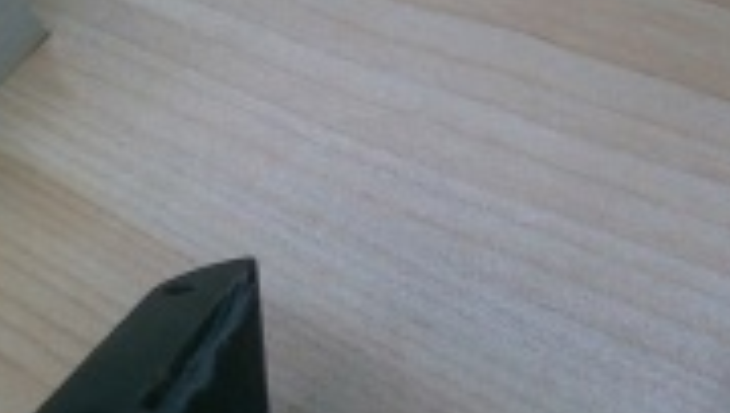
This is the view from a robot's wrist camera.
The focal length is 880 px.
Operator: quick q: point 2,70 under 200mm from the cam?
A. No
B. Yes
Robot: B
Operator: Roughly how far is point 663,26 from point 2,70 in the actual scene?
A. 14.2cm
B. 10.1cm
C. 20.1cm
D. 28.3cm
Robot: B
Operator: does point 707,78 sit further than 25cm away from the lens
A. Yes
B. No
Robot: B
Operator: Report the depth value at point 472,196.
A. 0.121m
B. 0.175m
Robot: A
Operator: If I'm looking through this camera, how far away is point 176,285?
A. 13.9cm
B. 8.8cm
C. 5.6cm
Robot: B
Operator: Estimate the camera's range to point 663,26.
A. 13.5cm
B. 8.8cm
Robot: A
